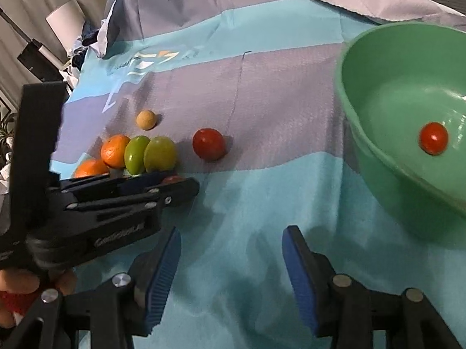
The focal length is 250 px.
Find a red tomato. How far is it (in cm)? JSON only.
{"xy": [207, 141], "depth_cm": 23.1}
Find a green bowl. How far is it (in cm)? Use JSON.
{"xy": [403, 77], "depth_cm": 19.8}
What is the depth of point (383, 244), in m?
0.145
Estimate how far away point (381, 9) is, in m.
0.306
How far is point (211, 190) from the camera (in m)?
0.222
